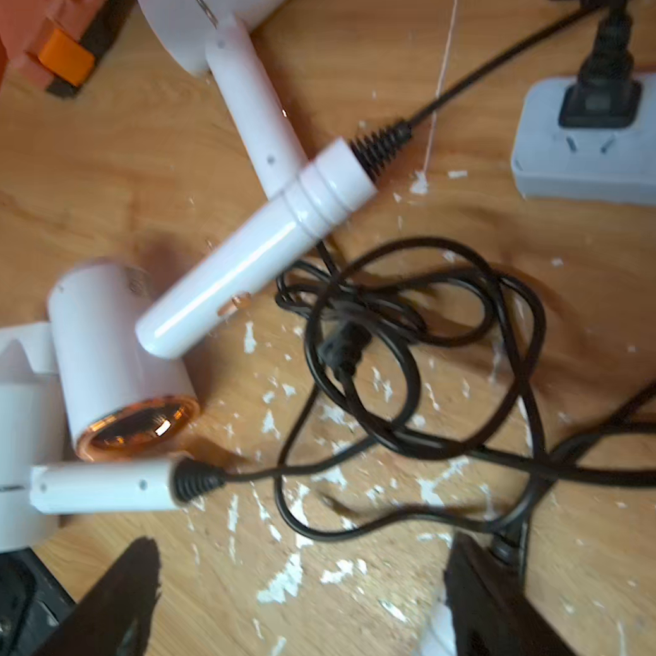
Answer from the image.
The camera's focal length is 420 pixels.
Which way, right or left, should the black plug near (x=600, y=104) be shifted to be centred horizontally in the image?
Answer:
left
Lateral avoidance of the white power strip near (x=655, y=165): which direction should the gripper move?
Answer:
left
